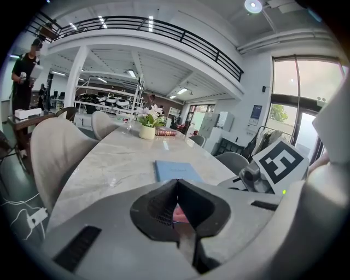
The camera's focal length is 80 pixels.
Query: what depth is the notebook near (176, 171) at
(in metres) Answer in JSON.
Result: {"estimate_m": 0.28}
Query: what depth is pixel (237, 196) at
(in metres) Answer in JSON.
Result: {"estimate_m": 0.05}
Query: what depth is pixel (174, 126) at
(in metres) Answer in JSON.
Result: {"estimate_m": 5.38}
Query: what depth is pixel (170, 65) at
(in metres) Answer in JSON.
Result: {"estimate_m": 2.34}
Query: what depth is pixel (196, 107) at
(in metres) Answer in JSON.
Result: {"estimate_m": 4.99}
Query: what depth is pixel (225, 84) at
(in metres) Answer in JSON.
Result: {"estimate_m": 2.12}
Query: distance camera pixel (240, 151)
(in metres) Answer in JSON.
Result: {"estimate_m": 2.20}
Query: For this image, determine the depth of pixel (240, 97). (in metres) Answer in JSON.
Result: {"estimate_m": 2.41}
